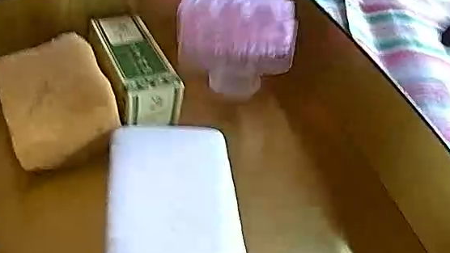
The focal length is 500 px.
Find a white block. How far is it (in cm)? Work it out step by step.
Position in the image: (172, 214)
Edges: (107, 219), (236, 200)
Apparent size = √((236 - 107)² + (219 - 200)²) = 130 px
Real size ≈ 5.8 cm
Depth = focal length · real size / apparent size = 500 · 5.8 / 130 = 22.3 cm
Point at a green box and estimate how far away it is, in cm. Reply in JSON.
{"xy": [140, 69], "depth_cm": 25.6}
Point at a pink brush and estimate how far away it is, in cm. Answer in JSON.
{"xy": [237, 28], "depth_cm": 25.2}
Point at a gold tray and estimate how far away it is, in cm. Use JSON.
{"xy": [387, 133], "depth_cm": 26.2}
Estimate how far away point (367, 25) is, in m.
0.420
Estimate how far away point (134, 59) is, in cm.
26.0
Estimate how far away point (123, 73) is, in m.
0.251
